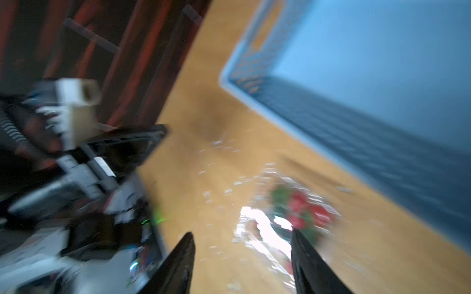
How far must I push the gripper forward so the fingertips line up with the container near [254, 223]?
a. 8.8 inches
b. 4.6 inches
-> b. 4.6 inches
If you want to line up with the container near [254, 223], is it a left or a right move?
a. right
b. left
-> a. right
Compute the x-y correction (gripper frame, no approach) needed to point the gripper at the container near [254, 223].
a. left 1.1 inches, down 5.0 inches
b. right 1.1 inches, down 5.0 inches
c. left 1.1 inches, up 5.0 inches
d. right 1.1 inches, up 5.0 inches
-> b. right 1.1 inches, down 5.0 inches
